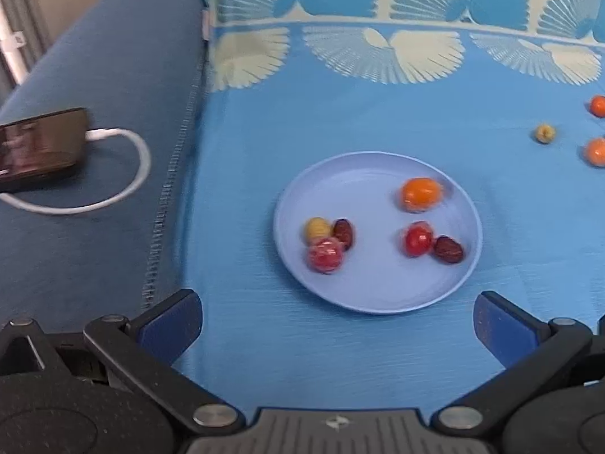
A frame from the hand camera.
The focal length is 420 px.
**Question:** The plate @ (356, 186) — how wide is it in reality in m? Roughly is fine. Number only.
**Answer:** 0.20

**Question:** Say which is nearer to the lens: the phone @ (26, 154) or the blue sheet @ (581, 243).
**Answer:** phone

